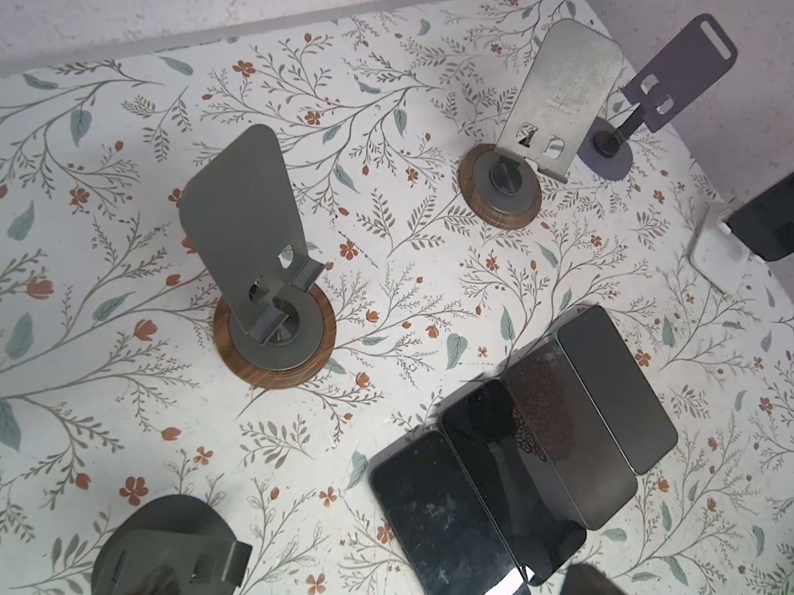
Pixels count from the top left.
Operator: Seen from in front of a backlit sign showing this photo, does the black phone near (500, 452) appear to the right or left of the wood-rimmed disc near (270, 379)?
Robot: right
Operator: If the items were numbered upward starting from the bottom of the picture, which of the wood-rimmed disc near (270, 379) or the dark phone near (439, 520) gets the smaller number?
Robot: the dark phone
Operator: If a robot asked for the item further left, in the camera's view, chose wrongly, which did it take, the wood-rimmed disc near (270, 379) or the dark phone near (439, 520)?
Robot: the dark phone
